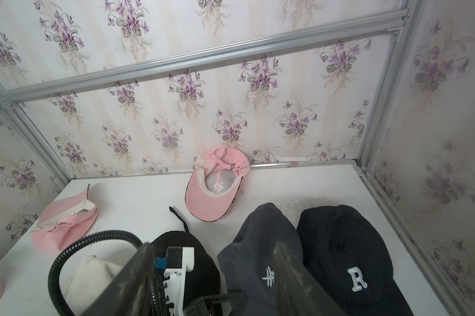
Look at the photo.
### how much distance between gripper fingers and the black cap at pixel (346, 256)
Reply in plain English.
39.9 centimeters in a straight line.

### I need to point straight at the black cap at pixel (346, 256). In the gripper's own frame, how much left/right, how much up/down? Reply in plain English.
Go 25.5 centimeters right and 25.3 centimeters down.

